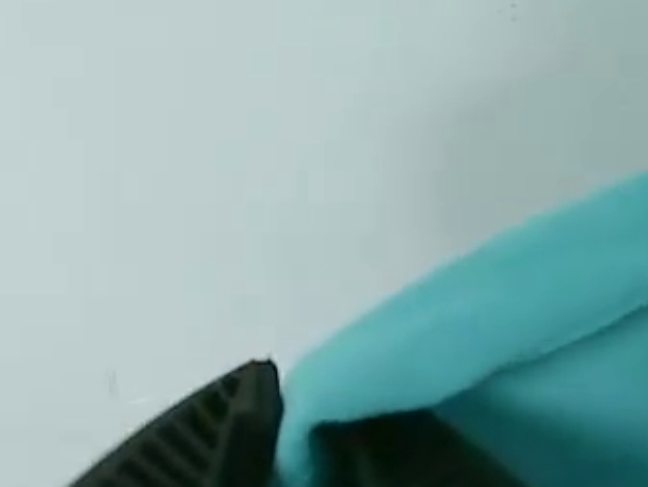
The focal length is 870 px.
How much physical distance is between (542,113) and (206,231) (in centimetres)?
12.2

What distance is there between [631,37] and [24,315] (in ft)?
0.761

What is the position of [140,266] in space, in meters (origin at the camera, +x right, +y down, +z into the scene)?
(-0.066, 0.008, 0.317)

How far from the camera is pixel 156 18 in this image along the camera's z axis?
24.9 cm

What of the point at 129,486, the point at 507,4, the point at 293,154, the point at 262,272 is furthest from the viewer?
the point at 262,272

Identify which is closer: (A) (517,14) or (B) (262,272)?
(A) (517,14)

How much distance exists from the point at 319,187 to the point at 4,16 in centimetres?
11.3

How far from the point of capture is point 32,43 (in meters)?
0.250

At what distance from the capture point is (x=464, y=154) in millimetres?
299

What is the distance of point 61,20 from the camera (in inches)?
9.69

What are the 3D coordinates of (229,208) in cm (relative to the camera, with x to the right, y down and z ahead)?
(-3.3, -1.2, 30.4)

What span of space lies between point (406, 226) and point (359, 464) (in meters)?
0.212

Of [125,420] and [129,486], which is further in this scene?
[125,420]

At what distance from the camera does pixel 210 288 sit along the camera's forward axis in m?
0.330

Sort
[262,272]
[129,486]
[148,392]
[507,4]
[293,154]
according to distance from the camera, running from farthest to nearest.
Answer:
[148,392] → [262,272] → [293,154] → [507,4] → [129,486]

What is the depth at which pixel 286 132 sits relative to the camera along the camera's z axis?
0.284 meters

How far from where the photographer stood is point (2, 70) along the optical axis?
0.256 metres

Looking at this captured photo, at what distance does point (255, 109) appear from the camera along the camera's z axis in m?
0.276

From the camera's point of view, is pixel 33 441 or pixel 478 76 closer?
pixel 478 76

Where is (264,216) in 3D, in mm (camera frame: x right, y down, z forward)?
(-21, -10, 308)

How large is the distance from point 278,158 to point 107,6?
75mm

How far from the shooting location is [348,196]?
30.6cm
